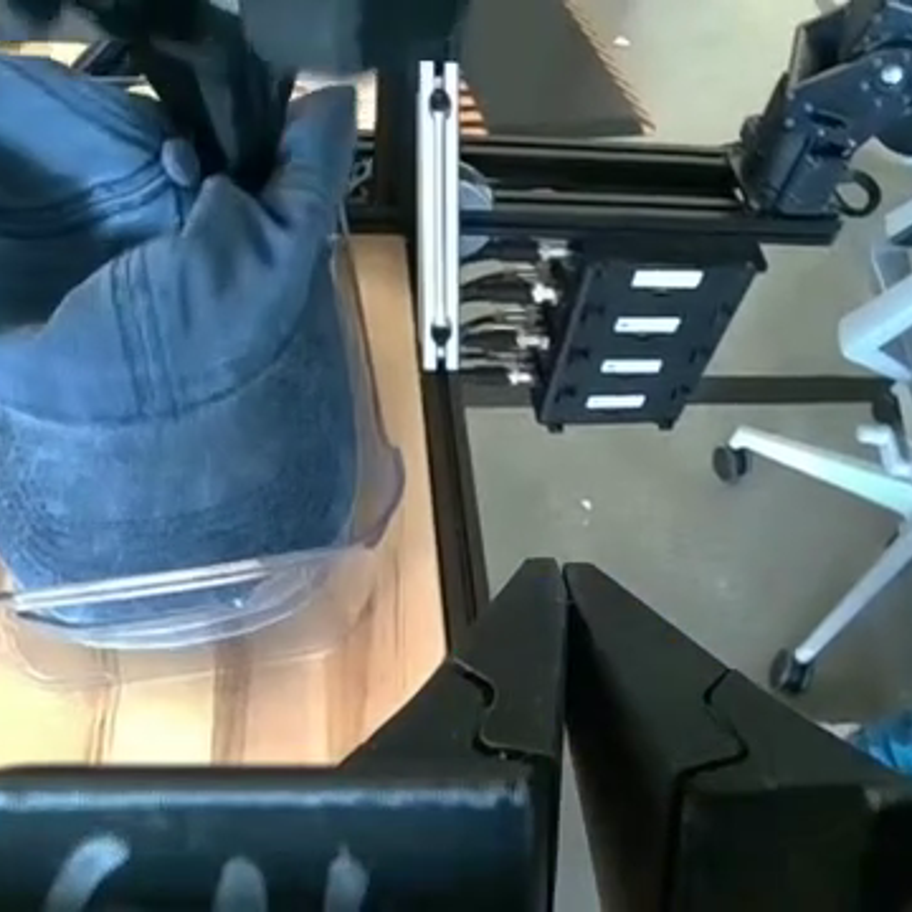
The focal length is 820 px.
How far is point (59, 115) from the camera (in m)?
0.278
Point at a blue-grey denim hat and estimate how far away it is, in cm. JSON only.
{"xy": [115, 290], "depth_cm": 26.0}
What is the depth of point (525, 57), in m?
2.212
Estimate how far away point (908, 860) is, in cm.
3.6
